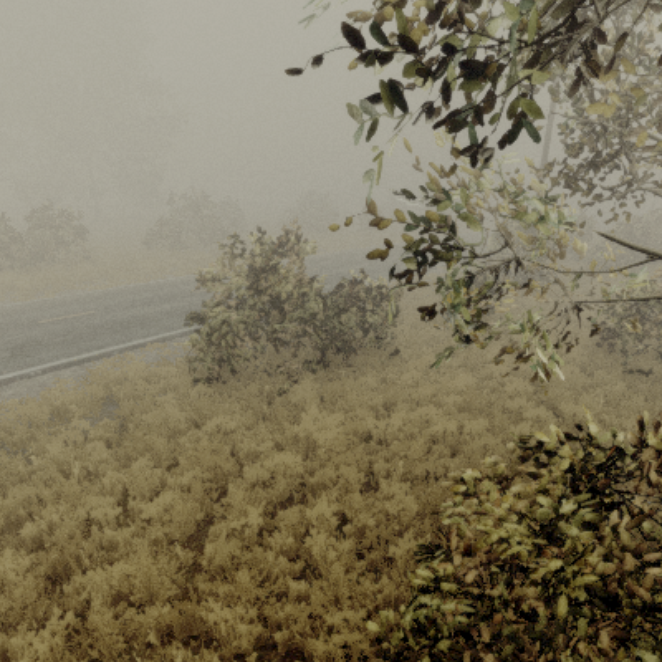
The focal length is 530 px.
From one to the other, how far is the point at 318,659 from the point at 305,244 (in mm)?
9470

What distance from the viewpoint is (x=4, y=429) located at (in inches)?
413

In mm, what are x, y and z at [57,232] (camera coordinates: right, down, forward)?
(-12983, -4463, 28258)

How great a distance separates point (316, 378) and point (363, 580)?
7090 mm

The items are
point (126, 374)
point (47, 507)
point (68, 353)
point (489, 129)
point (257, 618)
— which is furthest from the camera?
point (489, 129)

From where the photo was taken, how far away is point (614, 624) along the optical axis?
3.33 m

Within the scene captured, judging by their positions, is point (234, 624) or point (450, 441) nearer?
point (234, 624)

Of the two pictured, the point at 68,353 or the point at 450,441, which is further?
the point at 68,353

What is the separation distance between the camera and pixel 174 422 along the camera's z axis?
10.6 metres

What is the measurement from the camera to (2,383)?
12.9 m

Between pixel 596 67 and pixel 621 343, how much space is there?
12.9 m

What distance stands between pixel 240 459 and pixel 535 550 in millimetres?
6794

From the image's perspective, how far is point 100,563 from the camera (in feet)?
23.0

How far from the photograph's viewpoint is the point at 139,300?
20.3m

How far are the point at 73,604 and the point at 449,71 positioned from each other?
648 cm

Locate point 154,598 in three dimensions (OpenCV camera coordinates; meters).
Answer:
(-2.05, 3.17, 6.15)

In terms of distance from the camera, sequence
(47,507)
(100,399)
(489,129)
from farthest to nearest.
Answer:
(489,129)
(100,399)
(47,507)

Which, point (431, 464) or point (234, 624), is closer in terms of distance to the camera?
point (234, 624)

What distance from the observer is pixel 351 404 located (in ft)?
36.3

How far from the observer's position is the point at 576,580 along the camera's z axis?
9.50 ft
